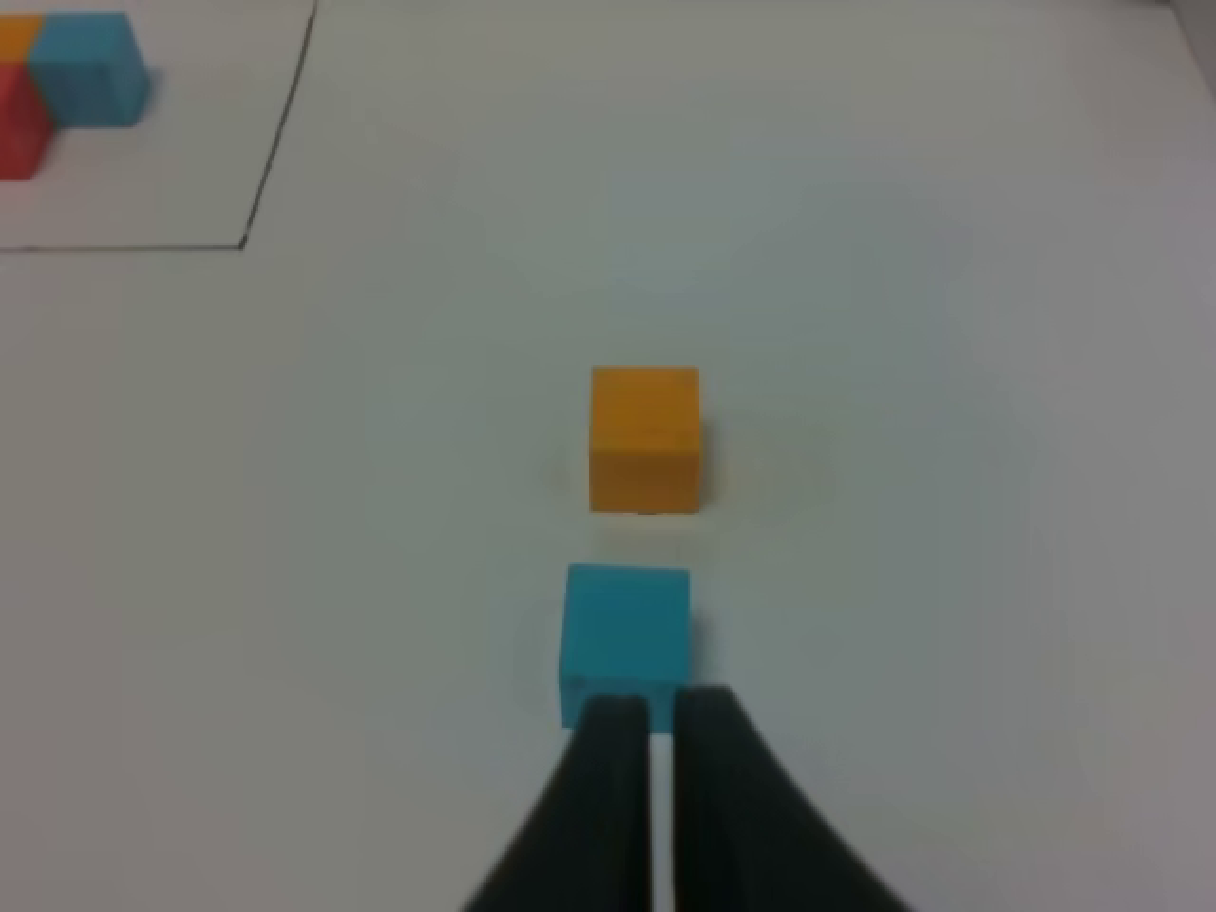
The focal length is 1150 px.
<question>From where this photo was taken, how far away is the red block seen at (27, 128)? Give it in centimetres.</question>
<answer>About 55.6 centimetres.</answer>
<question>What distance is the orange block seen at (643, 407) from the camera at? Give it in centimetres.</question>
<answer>About 42.6 centimetres.</answer>
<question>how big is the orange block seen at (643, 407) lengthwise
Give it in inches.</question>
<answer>About 2.2 inches.</answer>
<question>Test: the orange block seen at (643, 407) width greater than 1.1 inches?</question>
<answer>Yes.</answer>
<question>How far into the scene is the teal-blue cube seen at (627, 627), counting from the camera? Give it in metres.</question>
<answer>About 0.372 metres.</answer>
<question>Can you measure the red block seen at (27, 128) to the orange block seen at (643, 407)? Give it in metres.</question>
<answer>About 0.347 metres.</answer>
